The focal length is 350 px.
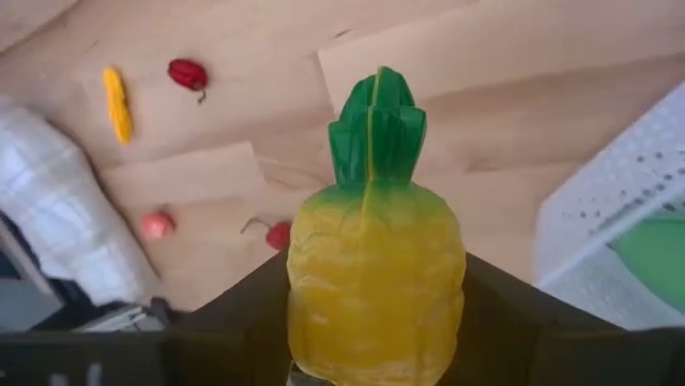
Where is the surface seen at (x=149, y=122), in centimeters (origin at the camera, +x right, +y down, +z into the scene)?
(-17.1, -6.5, 31.1)

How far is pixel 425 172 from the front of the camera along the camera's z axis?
22.6 centimetres

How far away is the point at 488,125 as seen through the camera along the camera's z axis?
0.197 m

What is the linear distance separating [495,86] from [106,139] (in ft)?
1.179

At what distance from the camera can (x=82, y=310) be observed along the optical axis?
510 mm

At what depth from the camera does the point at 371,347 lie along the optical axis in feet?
0.240

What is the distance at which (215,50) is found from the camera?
9.73 inches

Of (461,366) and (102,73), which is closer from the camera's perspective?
(461,366)

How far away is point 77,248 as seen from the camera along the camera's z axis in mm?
403

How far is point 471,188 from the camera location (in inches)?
8.61

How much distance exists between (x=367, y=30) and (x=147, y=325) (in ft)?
1.650

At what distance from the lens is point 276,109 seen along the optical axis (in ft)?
0.818

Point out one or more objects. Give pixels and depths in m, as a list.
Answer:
- green crown [374,135]: 0.080 m
- yellow toy pineapple [374,272]: 0.072 m

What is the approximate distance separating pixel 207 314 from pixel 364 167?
0.045 meters

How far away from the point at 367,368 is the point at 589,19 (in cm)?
18.2

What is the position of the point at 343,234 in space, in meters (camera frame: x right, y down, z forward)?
(0.001, 0.009, 0.075)

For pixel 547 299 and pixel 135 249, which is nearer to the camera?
pixel 547 299

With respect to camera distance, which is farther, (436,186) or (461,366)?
(436,186)
